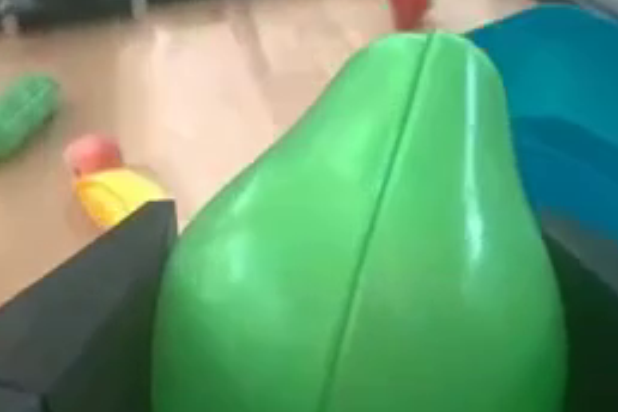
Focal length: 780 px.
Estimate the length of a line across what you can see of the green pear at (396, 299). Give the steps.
True span ≈ 4.5 cm
Opposite edges: (154, 364), (548, 259)
Span in the image = sqrt((548 - 154)^2 + (364 - 259)^2) = 408 px
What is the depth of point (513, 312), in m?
0.081
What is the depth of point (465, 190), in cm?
8.5
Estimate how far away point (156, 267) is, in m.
0.087
